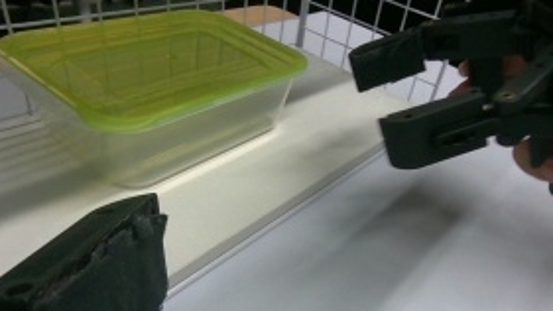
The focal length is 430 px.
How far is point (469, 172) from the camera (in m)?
0.34
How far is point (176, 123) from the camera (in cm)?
21.4
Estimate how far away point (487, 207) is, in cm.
30.9
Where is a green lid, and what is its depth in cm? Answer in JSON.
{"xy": [142, 69], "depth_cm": 29.2}
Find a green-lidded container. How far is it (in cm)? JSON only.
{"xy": [176, 105], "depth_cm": 20.7}
